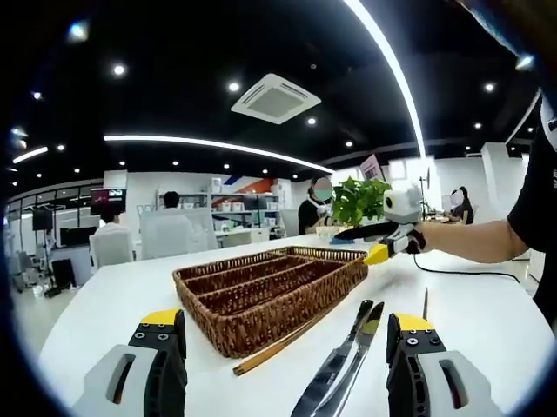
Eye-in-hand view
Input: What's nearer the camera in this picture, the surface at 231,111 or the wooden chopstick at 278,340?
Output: wooden chopstick at 278,340
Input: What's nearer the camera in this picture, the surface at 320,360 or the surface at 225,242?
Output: surface at 320,360
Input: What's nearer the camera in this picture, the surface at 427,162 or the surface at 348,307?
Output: surface at 348,307
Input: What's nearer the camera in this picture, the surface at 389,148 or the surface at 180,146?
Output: surface at 180,146
